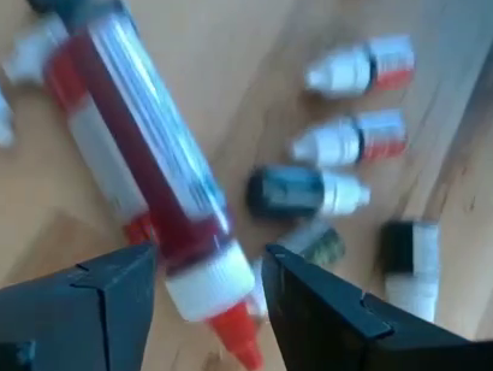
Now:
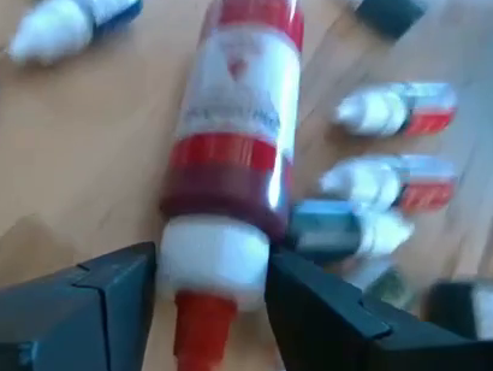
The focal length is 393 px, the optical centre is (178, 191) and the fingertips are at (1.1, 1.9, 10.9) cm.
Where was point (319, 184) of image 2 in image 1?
[292, 149]
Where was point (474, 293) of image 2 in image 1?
[414, 230]
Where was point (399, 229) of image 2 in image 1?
[356, 190]
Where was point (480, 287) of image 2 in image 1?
[418, 226]
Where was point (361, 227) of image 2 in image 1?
[323, 189]
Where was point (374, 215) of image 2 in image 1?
[335, 178]
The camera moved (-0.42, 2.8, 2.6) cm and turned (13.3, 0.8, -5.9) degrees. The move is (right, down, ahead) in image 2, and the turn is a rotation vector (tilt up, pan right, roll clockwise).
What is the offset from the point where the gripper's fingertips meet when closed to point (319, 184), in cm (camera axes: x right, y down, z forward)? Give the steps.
In image 1: (292, 149)
Lens distortion: small
With the camera's turn undone = (292, 149) rotated by (-13.3, -0.8, 5.9) degrees = (286, 252)
Shift in y = 252 - 184 = 68 px
Pixels from centre = 252 - 191 = 61 px
Depth = (focal length · move down - pixels from centre · move ahead) / shift = (393 · 2.8 - 61 · 2.6) / 68 = (1100.4 - 158.6) / 68 = 941.8 / 68 = 13.8 cm
Right of the camera = (x - centre x) · depth / focal length = (319 - 178) · 13.8 / 393 = 5.0 cm
Down from the camera = (y - centre y) · depth / focal length = (184 - 191) · 13.8 / 393 = -0.2 cm
Offset = (right, down, depth) - fingertips = (5.0, -0.2, 13.8) - (1.1, 1.9, 10.9) = (3.9, -2.1, 2.9) cm
Between the fingers? no
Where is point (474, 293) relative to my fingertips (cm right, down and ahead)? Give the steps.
In image 1: (414, 230)
Lens distortion: small
With the camera's turn undone = (414, 230) rotated by (-13.3, -0.8, 5.9) degrees = (410, 351)
Shift in x = 410 - 474 = -64 px
Pixels from centre = 410 - 178 = 232 px
Depth = (focal length · move right - pixels from centre · move ahead) / shift = (393 · (-0.42) - 232 · 2.6) / (-64) = (-165.06 - 603.2) / (-64) = -768.26 / (-64) = 12.0 cm
Right of the camera ≈ 9.2 cm
Down from the camera ≈ 3.1 cm
Offset = (right, down, depth) - fingertips = (9.2, 3.1, 12.0) - (1.1, 1.9, 10.9) = (8.1, 1.2, 1.1) cm
Between the fingers? no
